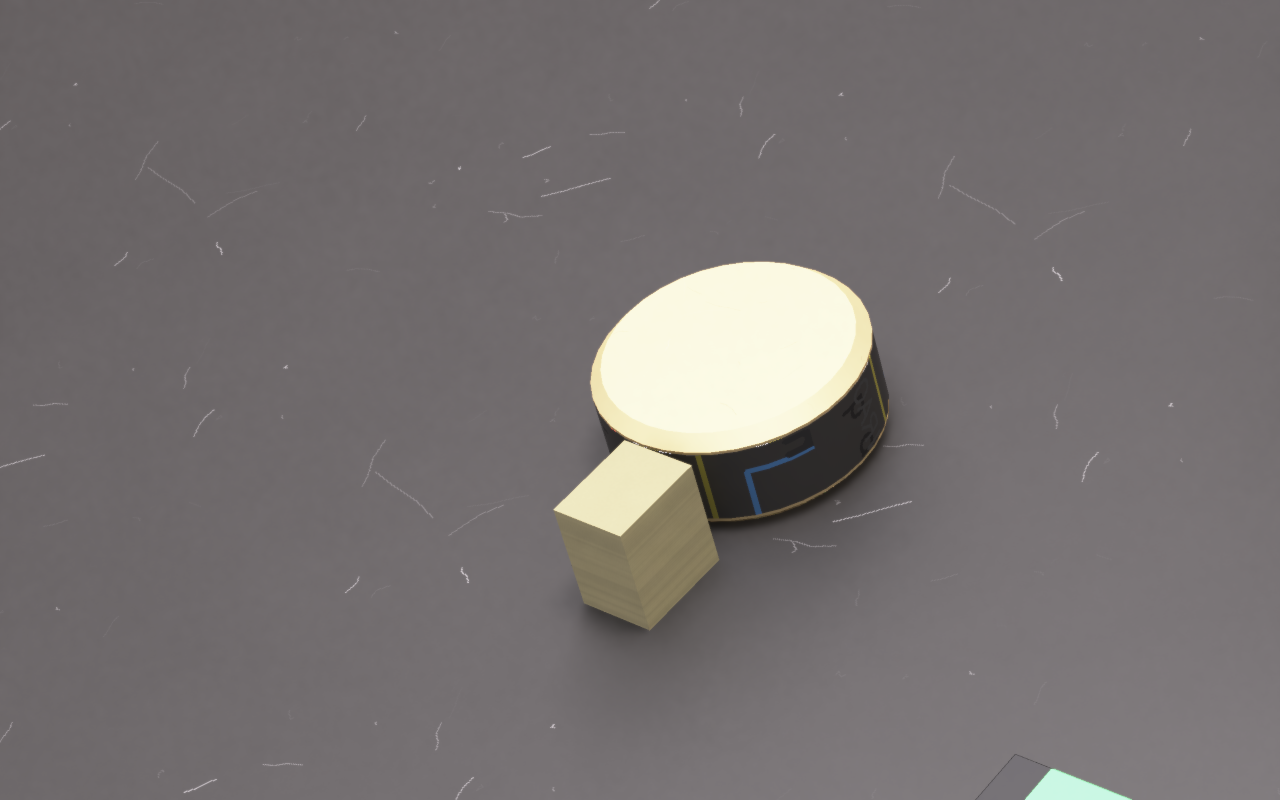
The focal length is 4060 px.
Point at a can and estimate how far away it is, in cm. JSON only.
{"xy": [747, 384], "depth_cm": 118.0}
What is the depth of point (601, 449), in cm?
122.8
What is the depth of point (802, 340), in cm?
118.9
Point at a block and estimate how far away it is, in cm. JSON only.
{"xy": [637, 534], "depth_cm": 114.5}
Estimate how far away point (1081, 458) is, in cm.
117.5
